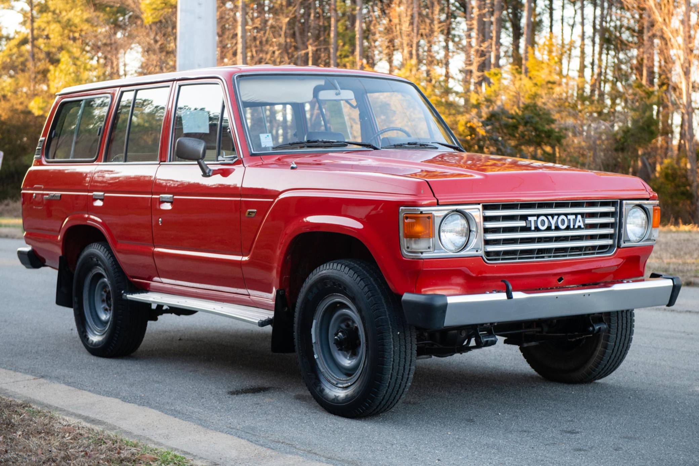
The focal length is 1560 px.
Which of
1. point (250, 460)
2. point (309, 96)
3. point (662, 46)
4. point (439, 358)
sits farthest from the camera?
point (662, 46)

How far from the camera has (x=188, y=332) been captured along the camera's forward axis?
1545cm

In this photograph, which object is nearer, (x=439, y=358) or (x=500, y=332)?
(x=500, y=332)

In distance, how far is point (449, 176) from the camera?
8.51 metres

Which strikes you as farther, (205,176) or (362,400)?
(205,176)

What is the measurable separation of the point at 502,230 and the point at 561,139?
30.3 metres

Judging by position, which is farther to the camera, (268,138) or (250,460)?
(268,138)

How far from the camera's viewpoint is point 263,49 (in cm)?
7563

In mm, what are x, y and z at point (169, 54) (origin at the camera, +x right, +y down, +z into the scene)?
(-8693, -8628, 75572)

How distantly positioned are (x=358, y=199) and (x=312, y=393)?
1513 mm

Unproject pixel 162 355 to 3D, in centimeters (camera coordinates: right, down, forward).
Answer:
(-159, 104, 1327)

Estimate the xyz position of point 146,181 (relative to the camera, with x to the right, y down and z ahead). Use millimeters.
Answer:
(-1533, -390, 11803)

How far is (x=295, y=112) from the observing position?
10.9m

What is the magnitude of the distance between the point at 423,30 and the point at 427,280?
2139 inches

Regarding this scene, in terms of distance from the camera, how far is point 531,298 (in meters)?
8.46

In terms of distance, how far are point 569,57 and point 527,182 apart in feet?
197

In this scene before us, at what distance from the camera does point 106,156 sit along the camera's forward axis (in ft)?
42.6

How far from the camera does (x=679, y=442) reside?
27.5ft

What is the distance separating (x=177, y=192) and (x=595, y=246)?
3331 mm

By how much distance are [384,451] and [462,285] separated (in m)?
1.02

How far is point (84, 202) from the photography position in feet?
42.7

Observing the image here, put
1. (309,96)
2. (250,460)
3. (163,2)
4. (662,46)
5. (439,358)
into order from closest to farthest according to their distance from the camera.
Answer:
(250,460)
(309,96)
(439,358)
(662,46)
(163,2)

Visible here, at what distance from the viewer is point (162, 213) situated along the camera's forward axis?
1151cm
